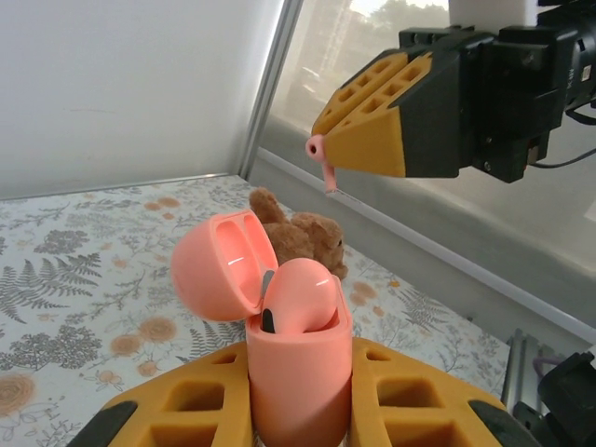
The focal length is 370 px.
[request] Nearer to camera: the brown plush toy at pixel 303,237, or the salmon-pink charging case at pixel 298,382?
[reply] the salmon-pink charging case
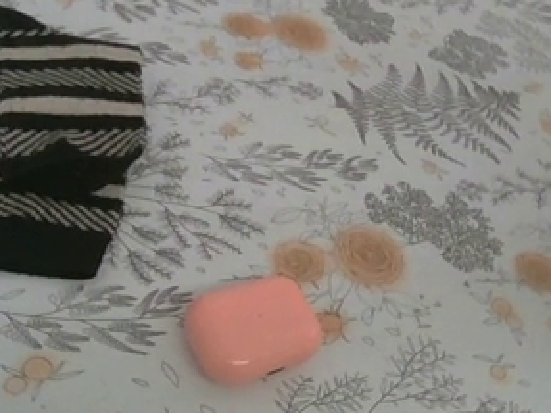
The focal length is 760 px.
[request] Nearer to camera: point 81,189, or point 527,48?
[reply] point 81,189
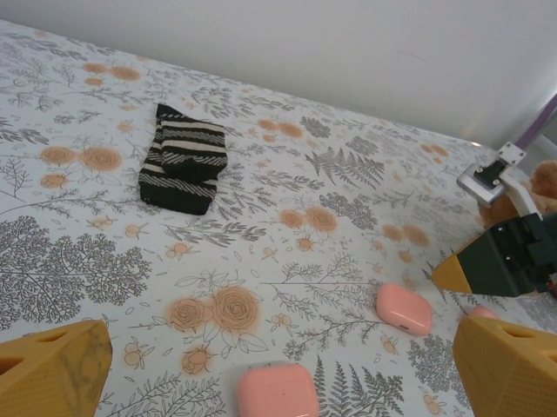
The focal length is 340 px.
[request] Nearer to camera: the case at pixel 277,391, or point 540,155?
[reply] the case at pixel 277,391
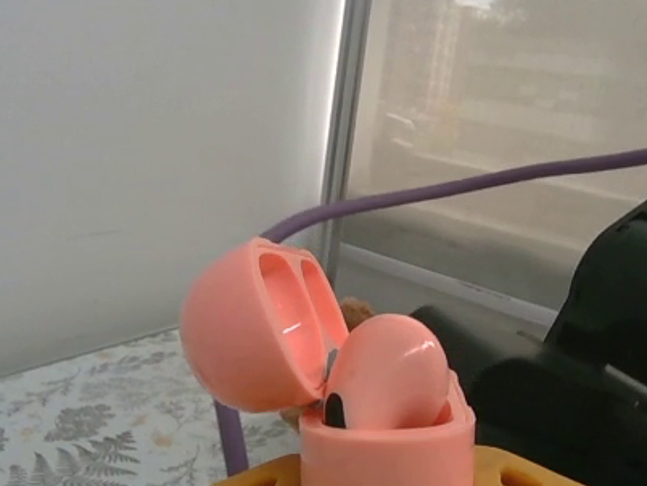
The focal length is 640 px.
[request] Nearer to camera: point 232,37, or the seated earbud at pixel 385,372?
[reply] the seated earbud at pixel 385,372
